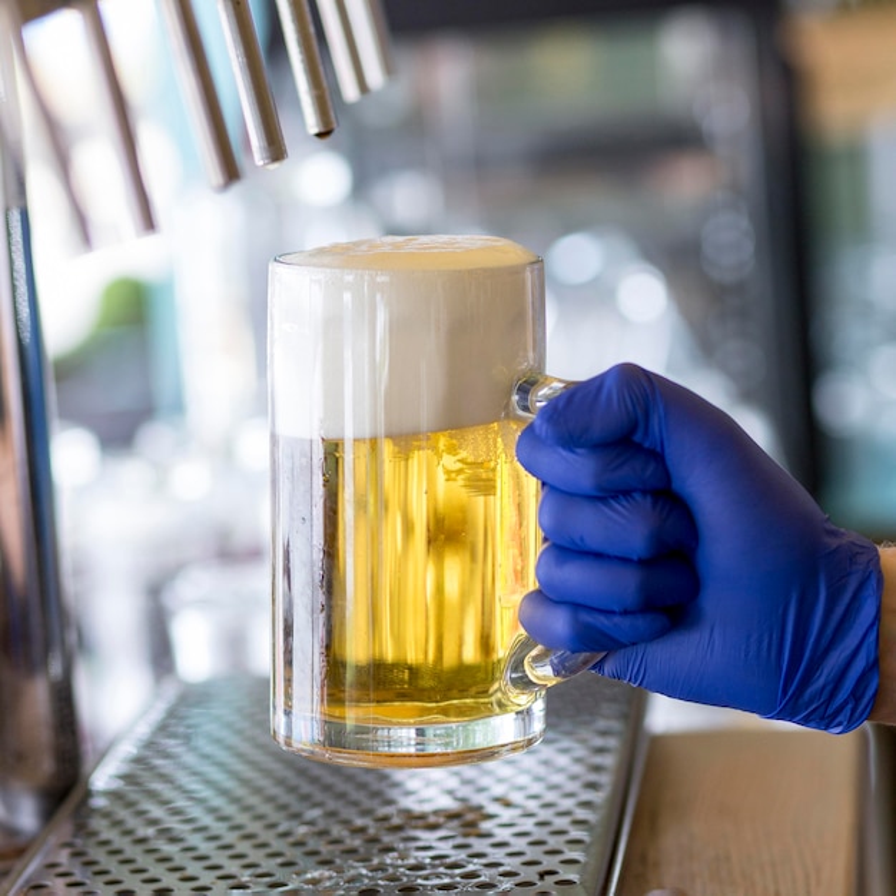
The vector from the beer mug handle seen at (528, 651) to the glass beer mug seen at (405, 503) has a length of six centimetres.
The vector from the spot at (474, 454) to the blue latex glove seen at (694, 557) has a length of eight centimetres.
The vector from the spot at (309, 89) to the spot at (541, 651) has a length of twenty centimetres.
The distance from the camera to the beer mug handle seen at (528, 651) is seventy-four centimetres.
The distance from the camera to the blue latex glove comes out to seventy-four centimetres.
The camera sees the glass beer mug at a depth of seventy-one centimetres.
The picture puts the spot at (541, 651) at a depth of seventy-three centimetres.
